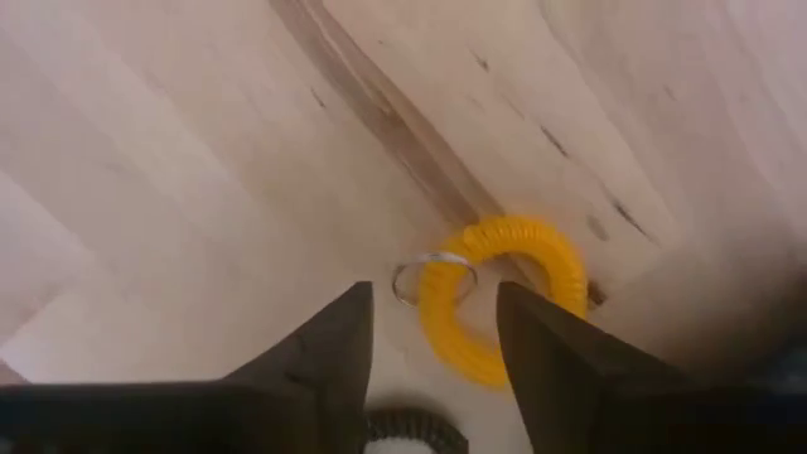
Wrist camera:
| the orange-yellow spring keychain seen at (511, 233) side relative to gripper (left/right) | right |
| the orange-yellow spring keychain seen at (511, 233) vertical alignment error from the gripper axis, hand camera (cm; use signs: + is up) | 1.6 |
